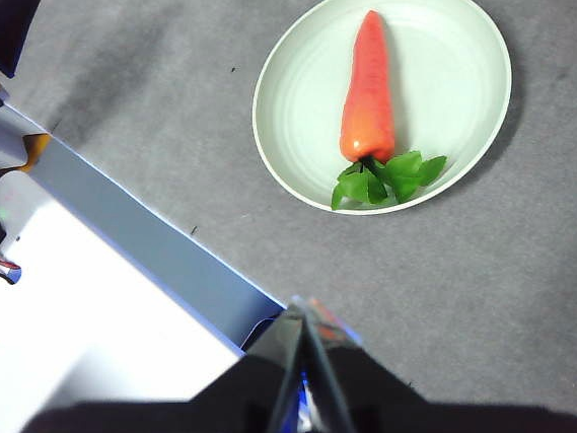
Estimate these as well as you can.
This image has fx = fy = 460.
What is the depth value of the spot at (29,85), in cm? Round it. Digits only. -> 54
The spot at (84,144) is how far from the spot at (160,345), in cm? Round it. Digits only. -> 23
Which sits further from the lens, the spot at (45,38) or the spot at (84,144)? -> spot at (45,38)
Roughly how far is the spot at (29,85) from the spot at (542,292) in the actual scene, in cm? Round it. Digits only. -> 56
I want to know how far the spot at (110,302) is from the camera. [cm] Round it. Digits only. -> 42
